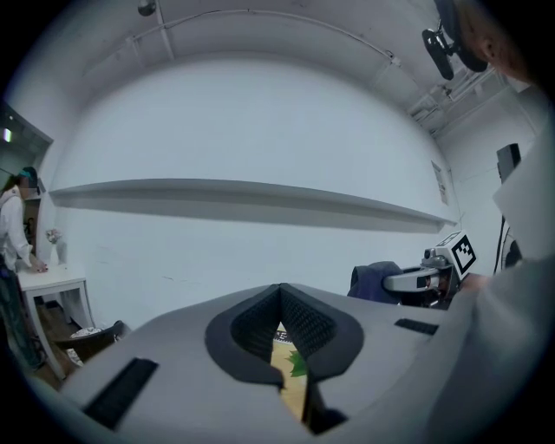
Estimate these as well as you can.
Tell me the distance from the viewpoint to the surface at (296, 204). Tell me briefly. I'd estimate 72.3 centimetres.
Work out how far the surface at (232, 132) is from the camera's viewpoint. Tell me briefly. Roughly 54.9 centimetres.
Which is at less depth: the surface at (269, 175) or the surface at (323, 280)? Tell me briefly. The surface at (269, 175), it seems.
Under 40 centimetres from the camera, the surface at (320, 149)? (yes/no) No.
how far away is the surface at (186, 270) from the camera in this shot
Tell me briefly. About 58.2 centimetres.
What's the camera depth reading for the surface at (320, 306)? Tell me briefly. 7.0 centimetres, roughly.
